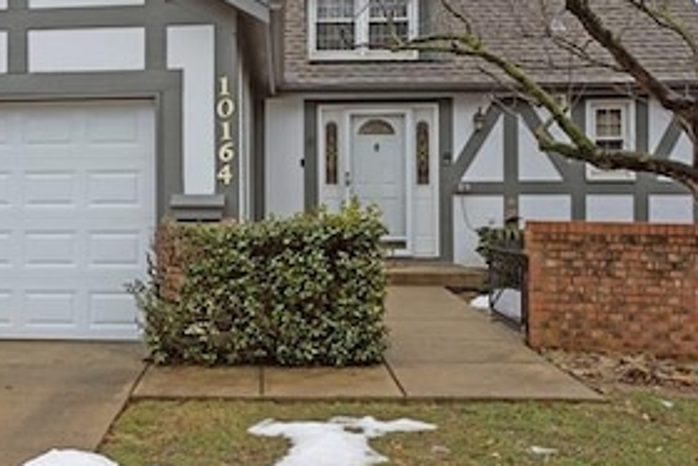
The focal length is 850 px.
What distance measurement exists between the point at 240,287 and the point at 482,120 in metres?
7.41

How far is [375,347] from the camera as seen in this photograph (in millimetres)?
6786

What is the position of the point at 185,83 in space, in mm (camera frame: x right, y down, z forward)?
(-1452, -1331, 7315)

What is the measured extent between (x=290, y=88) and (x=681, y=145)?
5.98 m

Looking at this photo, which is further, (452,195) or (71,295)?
(452,195)

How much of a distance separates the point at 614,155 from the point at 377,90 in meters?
4.45

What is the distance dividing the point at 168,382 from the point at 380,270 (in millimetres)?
1862

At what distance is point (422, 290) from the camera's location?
36.9ft

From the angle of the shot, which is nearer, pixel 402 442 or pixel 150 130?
pixel 402 442

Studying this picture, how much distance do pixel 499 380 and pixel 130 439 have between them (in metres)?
2.85

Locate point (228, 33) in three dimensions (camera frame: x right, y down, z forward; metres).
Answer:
(-1.07, -1.77, 7.30)

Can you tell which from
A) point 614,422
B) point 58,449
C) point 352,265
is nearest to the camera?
point 58,449

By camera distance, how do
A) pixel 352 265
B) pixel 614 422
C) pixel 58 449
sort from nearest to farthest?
pixel 58 449 → pixel 614 422 → pixel 352 265

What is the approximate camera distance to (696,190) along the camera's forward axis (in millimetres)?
9325

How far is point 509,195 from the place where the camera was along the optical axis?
13.3m

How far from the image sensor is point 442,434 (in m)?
5.20

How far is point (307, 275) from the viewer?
6.60m

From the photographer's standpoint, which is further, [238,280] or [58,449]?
[238,280]

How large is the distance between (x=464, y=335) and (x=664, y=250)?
1.83 metres

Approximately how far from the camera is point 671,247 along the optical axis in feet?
24.9

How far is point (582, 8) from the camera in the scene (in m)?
8.39

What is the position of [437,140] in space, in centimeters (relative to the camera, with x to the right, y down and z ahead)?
(127, -141, 1308)

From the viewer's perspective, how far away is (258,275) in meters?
6.56
